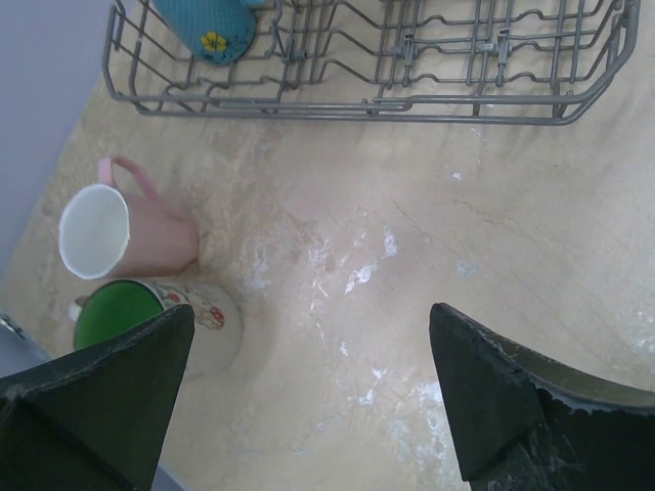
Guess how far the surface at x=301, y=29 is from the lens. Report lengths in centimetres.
approximately 42.7 cm
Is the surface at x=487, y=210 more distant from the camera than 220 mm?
yes
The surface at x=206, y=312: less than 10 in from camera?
no
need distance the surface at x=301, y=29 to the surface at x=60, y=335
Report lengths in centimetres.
approximately 46.6 cm
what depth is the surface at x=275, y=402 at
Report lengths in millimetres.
approximately 394 mm
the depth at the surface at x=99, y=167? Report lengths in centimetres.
approximately 36.5 cm
